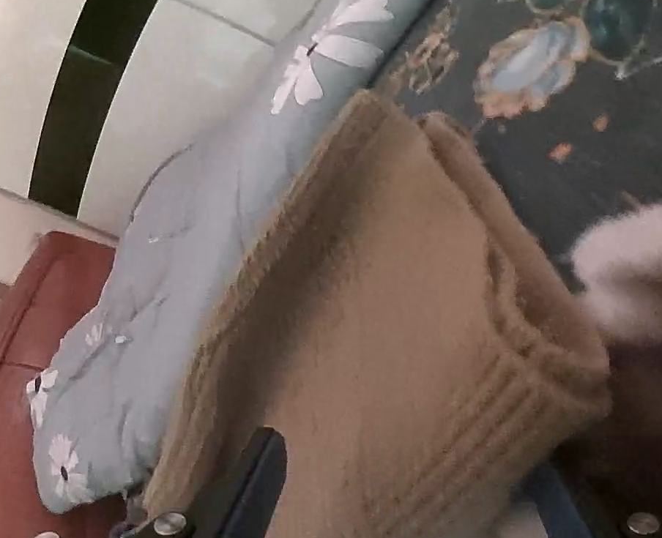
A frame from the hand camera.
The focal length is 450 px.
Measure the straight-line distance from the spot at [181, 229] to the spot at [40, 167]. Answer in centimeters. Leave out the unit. 120.9
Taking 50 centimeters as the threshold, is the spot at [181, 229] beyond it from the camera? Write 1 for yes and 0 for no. 1
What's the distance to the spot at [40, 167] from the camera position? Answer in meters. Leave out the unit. 1.673
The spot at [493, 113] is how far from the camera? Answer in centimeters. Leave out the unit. 19.5
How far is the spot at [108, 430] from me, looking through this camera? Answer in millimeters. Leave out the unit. 753
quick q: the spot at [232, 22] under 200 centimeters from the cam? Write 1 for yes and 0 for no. 1
